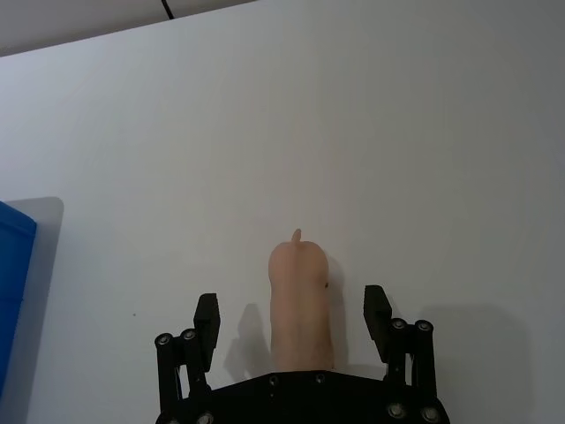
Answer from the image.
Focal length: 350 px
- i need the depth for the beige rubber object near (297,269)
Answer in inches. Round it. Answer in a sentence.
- The scene depth at the beige rubber object near (297,269) is 6 inches.
